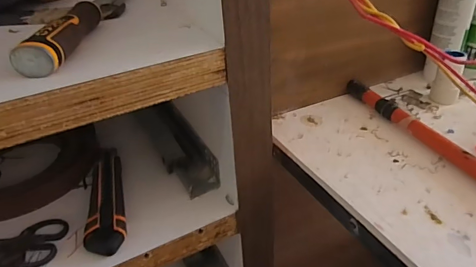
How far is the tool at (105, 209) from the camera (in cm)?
48.5
